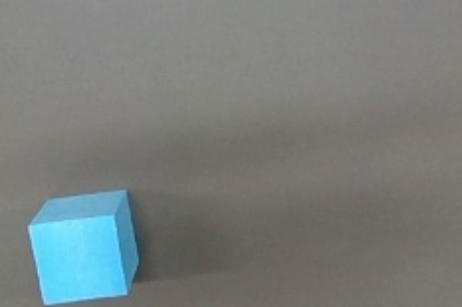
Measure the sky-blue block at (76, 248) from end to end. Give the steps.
Actual size ≈ 7.1 cm
Endpoints: (33, 254), (134, 241)
Size in the image = √((134 - 33)² + (254 - 241)²) = 102 px
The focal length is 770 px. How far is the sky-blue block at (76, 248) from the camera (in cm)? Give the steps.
Distance from the camera = focal length · actual size / size in the image = 770 · 7.1 / 102 = 53.6 cm
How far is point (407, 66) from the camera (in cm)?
56.8
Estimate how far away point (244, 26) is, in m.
0.564
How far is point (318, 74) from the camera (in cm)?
57.0
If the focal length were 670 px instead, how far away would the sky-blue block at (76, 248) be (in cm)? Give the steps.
Distance from the camera = focal length · actual size / size in the image = 670 · 7.1 / 102 = 46.6 cm
